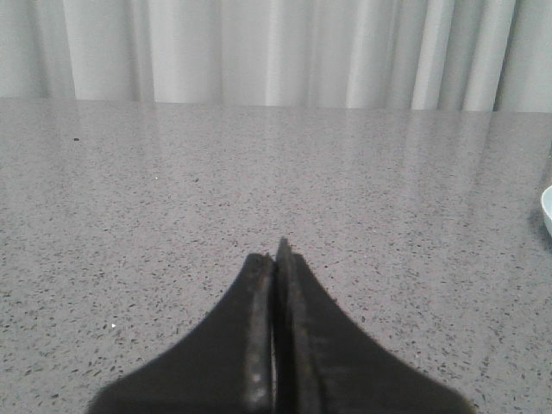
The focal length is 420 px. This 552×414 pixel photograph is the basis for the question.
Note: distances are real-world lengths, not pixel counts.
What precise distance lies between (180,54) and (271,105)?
16.1 cm

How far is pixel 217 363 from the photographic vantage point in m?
0.066

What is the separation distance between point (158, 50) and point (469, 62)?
49.4cm

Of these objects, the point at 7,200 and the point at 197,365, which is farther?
the point at 7,200

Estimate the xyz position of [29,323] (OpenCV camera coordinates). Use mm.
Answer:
(-127, 69, 219)

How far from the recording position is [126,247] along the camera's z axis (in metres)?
0.286

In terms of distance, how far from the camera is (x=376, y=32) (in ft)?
2.134

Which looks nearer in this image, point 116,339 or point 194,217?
point 116,339

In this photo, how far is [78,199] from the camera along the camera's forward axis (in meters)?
0.353

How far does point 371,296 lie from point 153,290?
126mm

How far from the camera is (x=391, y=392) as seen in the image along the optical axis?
0.060 metres

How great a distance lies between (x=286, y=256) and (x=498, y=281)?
0.202m

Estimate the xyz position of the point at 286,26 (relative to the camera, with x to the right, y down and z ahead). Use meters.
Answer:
(0.015, -0.246, 0.647)

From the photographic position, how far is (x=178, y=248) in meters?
0.286

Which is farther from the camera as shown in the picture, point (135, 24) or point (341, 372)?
point (135, 24)

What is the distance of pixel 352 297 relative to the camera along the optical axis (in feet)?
0.801

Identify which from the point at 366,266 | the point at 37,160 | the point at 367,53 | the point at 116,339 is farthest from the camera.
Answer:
the point at 367,53

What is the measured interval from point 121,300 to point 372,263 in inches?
6.07

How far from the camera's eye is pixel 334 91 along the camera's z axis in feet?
2.278

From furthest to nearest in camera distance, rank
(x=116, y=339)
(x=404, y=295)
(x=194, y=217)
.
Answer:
(x=194, y=217)
(x=404, y=295)
(x=116, y=339)

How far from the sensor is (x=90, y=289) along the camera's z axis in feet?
0.805

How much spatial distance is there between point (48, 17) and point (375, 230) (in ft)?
2.029

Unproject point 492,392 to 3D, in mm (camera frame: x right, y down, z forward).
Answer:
(94, 90, 187)
